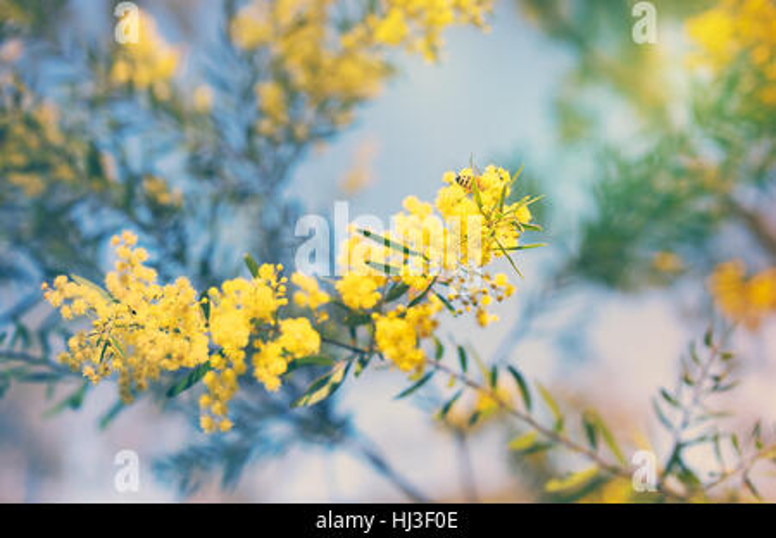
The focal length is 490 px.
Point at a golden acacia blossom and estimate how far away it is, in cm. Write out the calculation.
Position in the image: (261, 300)
Edges: (64, 359), (530, 225)
Span in the image = √((530 - 64)² + (359 - 225)²) = 485 px
True span ≈ 26.3 cm
Depth = focal length × true span / span in the image = 490 × 26.3 / 485 = 26.6 cm
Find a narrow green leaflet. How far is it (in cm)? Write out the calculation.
Position in the image: (388, 242)
Edges: (356, 230), (423, 257)
Span in the image = √((423 - 356)² + (257 - 230)²) = 72 px
True span ≈ 3.8 cm
Depth = focal length × true span / span in the image = 490 × 3.8 / 72 = 25.9 cm
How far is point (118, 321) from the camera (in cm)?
26.4
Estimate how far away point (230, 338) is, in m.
0.26
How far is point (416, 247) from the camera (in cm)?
26.1
